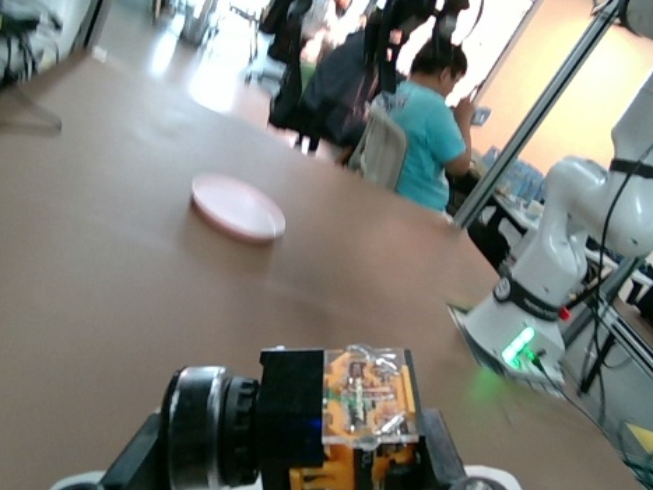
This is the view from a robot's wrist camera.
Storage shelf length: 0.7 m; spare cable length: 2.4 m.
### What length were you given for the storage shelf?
0.7 m

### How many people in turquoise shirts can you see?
Just one

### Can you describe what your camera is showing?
A pale pink dish sits on a brown tabletop beyond a gripper with black and orange parts, with a white robot arm on the right and a seated person in the background.

### Let me know the depth of the spot at column 306, row 168.
57.0in

### camera to the spot at column 340, row 427 distance pls
5.2in

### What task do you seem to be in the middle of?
Possibly reaching for the plate

### How far is the spot at column 134, row 430 from me, looking through this camera?
20.4in

